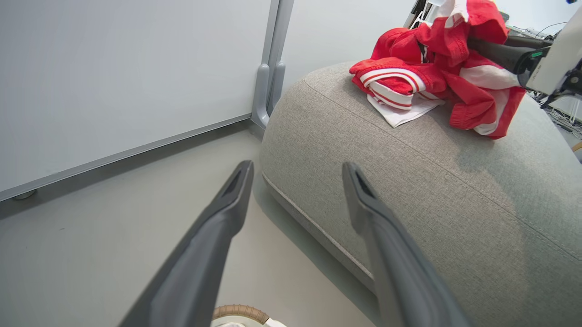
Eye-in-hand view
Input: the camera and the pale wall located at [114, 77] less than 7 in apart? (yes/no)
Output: no
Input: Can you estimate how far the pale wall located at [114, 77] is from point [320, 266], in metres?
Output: 0.556 m
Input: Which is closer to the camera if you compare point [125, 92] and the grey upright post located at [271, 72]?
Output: point [125, 92]
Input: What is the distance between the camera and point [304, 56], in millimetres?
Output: 766 mm
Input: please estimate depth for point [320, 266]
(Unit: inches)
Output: 19.1 in
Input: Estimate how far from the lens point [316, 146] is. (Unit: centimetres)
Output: 35.9 cm
